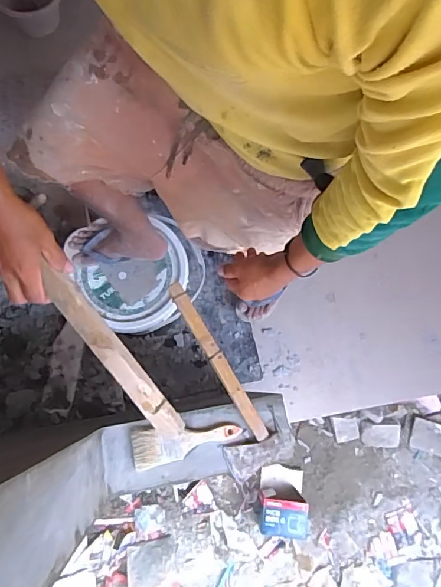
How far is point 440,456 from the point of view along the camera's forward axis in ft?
4.954

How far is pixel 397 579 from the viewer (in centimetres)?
143.4

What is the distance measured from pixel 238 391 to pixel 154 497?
739 millimetres

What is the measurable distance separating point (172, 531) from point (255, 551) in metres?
0.259

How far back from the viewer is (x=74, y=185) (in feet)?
2.489

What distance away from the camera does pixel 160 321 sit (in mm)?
1122

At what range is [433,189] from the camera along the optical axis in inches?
12.86

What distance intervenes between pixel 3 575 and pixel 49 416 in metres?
1.018

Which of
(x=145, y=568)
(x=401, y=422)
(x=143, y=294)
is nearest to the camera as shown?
(x=143, y=294)

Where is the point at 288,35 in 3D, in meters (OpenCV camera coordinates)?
(0.029, -0.111, 0.190)

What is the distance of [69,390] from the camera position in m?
1.323

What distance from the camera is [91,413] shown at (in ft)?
4.357

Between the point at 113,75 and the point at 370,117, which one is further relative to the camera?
the point at 113,75

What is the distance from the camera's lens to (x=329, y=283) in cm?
148.4

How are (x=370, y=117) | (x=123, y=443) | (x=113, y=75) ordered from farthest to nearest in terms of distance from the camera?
1. (x=123, y=443)
2. (x=113, y=75)
3. (x=370, y=117)

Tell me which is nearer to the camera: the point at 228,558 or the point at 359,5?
the point at 359,5

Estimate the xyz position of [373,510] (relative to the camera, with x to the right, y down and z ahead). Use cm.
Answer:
(46.8, 66.2, 146.3)

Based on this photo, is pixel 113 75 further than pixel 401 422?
No

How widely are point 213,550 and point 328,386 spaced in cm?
61.0

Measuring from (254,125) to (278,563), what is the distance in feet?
4.577

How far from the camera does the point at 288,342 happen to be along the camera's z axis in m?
1.452

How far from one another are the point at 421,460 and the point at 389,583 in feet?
1.208

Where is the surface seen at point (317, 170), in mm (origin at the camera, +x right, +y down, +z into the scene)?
(106, -136, 495)
